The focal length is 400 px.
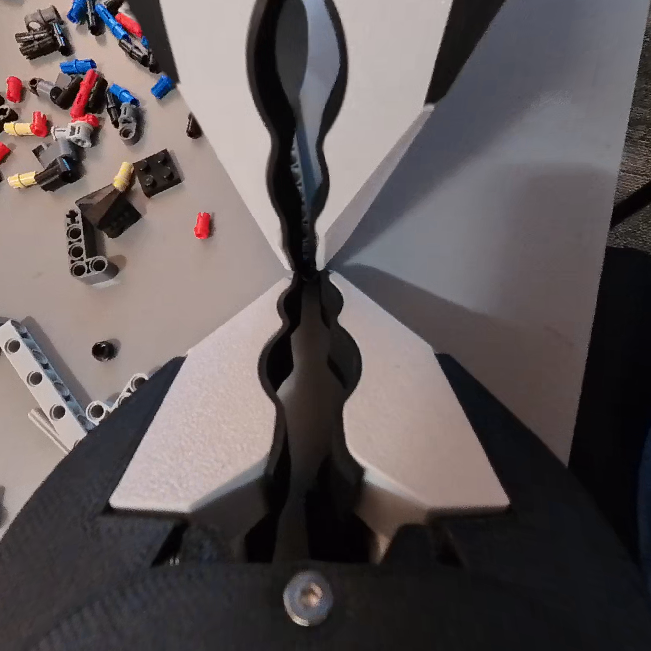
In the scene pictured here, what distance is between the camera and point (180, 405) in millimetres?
80

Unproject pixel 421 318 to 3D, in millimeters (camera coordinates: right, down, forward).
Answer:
(36, -2, 150)

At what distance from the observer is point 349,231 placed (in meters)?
0.125

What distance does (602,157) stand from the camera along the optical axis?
0.526 feet

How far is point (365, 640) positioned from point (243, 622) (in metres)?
0.014

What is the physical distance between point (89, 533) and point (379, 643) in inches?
1.72

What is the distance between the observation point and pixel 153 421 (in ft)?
0.252

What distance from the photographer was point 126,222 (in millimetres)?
161

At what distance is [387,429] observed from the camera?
7.7 cm

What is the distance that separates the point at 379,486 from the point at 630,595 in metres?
0.035

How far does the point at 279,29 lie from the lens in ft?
0.357

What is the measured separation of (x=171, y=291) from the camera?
15.6 cm

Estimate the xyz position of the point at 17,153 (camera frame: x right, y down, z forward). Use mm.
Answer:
(-138, -76, 172)

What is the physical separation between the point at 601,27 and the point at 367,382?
0.638ft

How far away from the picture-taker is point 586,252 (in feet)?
0.502

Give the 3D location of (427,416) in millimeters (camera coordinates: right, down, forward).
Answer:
(20, 18, 80)
